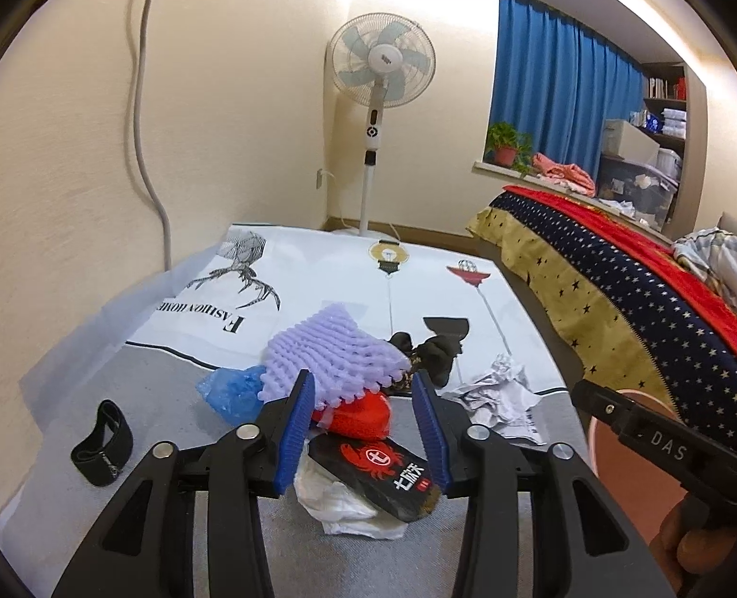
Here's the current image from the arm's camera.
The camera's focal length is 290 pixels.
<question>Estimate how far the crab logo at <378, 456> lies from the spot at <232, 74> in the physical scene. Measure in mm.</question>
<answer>approximately 552 mm</answer>
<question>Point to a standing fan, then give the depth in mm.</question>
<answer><381, 60>, 829 mm</answer>
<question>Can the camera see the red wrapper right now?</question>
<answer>yes</answer>
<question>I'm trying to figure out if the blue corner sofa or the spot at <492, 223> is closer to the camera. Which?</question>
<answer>not found</answer>
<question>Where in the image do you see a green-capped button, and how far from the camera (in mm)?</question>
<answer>green-capped button not found</answer>
